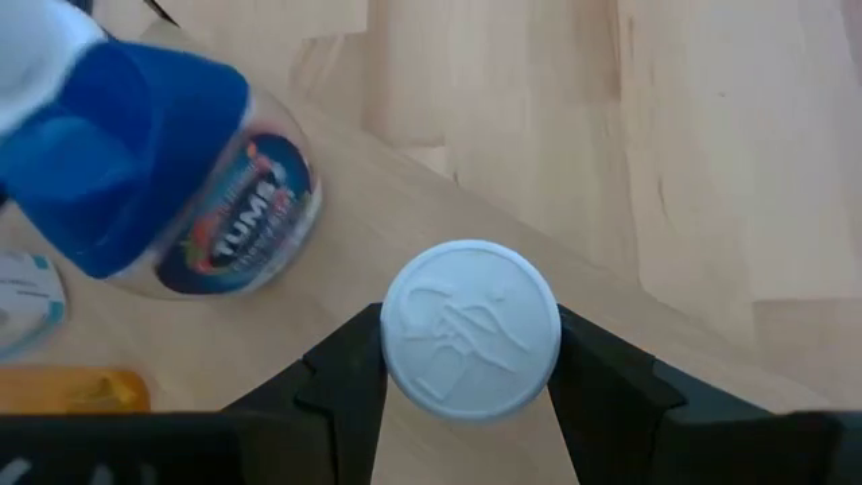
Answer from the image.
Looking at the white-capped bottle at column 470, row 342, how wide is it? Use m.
roughly 0.037 m

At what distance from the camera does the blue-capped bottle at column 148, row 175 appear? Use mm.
roughly 106 mm

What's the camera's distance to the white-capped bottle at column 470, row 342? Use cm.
roughly 8.8 cm

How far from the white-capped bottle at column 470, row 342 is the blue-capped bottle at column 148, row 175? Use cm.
roughly 8.7 cm

